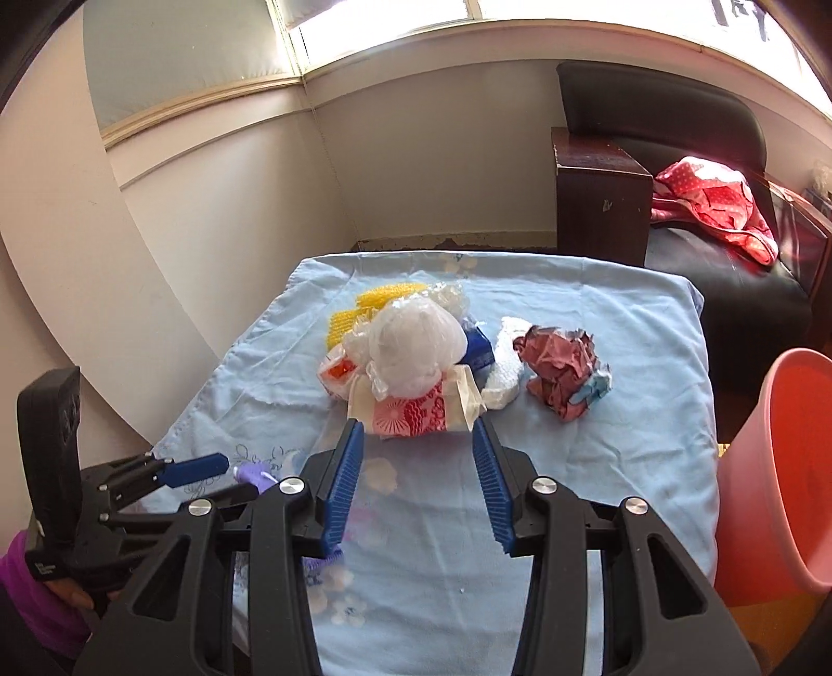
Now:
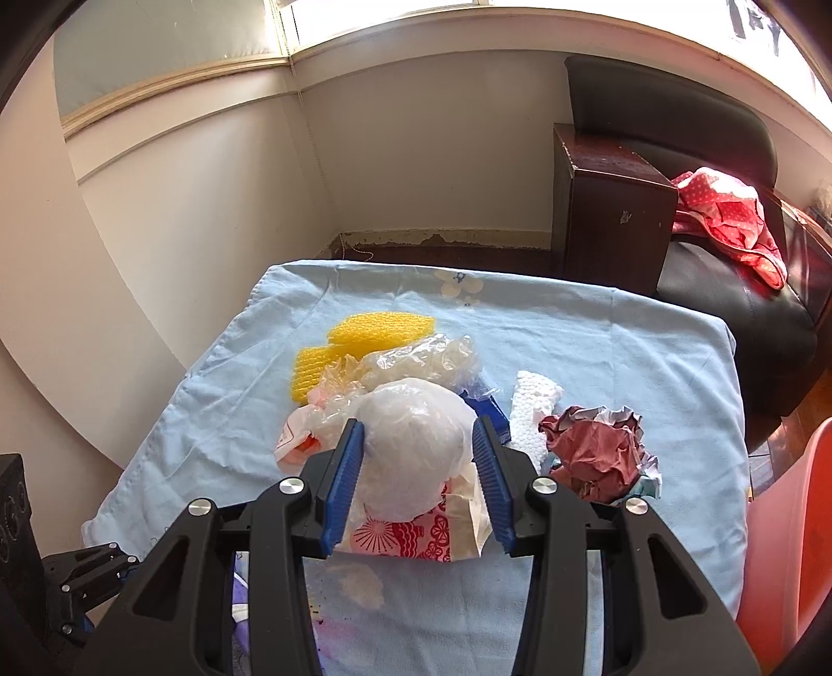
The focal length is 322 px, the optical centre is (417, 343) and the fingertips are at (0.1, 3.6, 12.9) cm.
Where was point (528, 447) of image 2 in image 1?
[508, 365]
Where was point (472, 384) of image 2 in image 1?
[463, 318]
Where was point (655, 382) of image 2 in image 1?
[618, 324]
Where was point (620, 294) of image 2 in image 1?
[589, 261]
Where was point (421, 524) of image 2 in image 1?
[425, 407]
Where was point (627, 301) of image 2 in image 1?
[595, 266]
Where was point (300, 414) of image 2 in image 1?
[337, 348]
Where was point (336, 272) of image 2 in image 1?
[360, 260]
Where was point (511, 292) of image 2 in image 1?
[500, 265]
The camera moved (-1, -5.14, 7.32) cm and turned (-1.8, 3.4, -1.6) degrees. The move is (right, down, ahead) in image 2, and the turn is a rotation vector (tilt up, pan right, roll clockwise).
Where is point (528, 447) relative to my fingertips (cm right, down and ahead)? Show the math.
In image 1: (508, 365)
Lens distortion: too large to triangulate
Estimated depth ≈ 17.9 cm
Right of the camera ≈ 6.7 cm
Down from the camera ≈ 6.4 cm
Offset = (right, down, depth) − fingertips = (6.7, 6.4, 17.9) − (0.1, 3.6, 12.9) = (6.6, 2.8, 5.0) cm
If I closed now, would that point be between the fingertips? no
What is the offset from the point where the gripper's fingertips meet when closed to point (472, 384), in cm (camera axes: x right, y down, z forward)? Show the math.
In image 1: (463, 318)
Lens distortion: small
Without the rotation = (463, 318) rotated by (1.8, -3.4, 1.6) degrees = (445, 309)
Shift in y = 309 − 384 = -75 px
Pixels from centre = 309 − 343 = -34 px
Depth = (focal length × move down − pixels from centre × move ahead) / shift = (322 × (-5.14) − (-34) × 7.32) / (-75) = (-1655.08 − (-248.88)) / (-75) = -1406.2 / (-75) = 18.7 cm
Right of the camera = (x − centre x) × depth / focal length = (472 − 417) × 18.7 / 322 = 3.2 cm
Down from the camera = (y − centre y) × depth / focal length = (384 − 343) × 18.7 / 322 = 2.4 cm
Offset = (right, down, depth) − fingertips = (3.2, 2.4, 18.7) − (0.1, 3.6, 12.9) = (3.1, -1.2, 5.8) cm
If I closed now, would that point be between the fingertips? no
